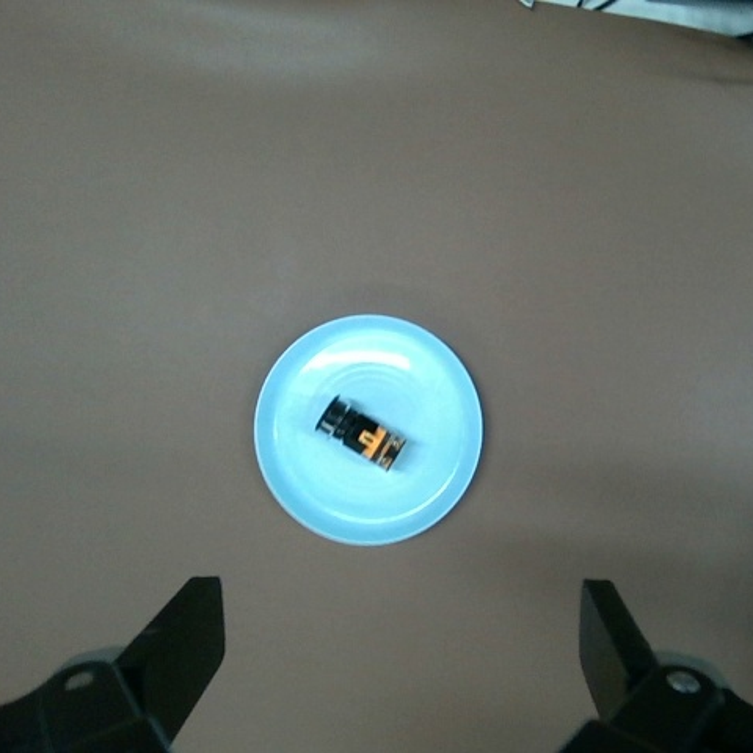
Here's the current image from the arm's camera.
In the real world, how wide is the light blue plate at (x=397, y=375) in inches? Answer: 7.3 in.
